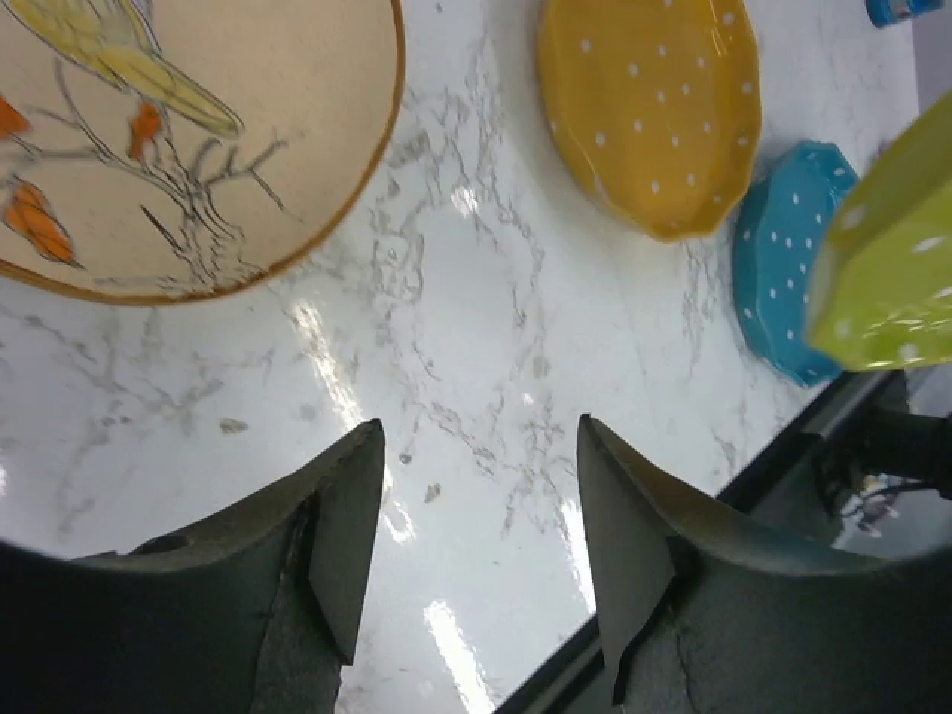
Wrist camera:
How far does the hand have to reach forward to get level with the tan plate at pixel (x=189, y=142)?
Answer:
Around 4.5 inches.
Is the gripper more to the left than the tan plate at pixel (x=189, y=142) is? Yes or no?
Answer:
No.
